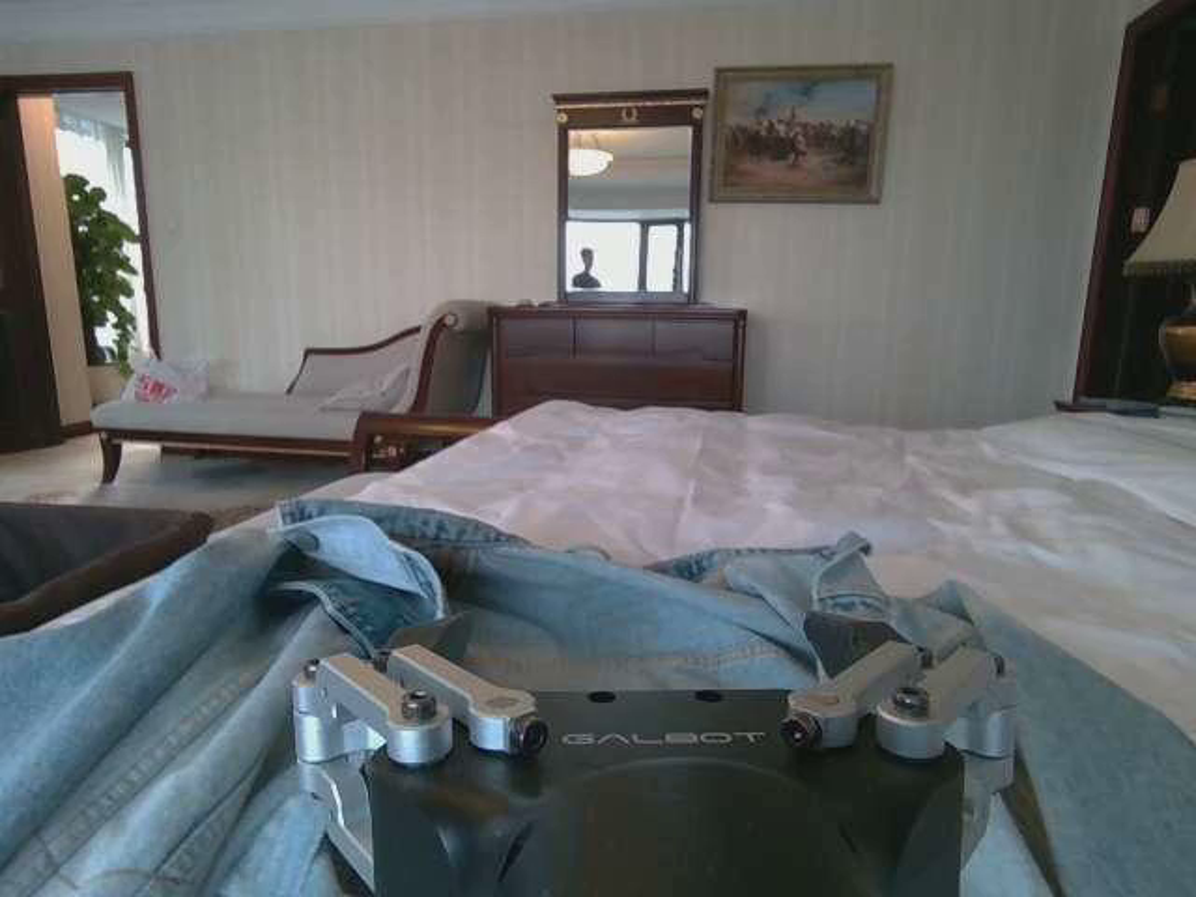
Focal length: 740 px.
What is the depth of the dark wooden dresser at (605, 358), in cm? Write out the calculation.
True size ~ 112.8 cm
Opposite edges: (493, 361), (742, 355)
Apparent size = sqrt((742 - 493)**2 + (361 - 355)**2) = 249 px
Distance = focal length * true size / apparent size = 740 * 112.8 / 249 = 335.2 cm
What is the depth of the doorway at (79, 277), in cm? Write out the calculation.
True size ~ 203.5 cm
Opposite edges: (79, 75), (79, 430)
Apparent size = 430 - 75 = 355 px
Distance = focal length * true size / apparent size = 740 * 203.5 / 355 = 424.2 cm
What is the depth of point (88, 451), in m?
4.15
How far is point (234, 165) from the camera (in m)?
3.89
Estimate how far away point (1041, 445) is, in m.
1.38
